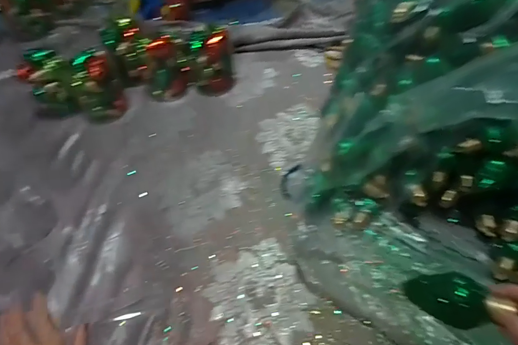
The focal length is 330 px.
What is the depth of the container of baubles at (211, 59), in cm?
83.8
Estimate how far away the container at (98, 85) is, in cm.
84.0
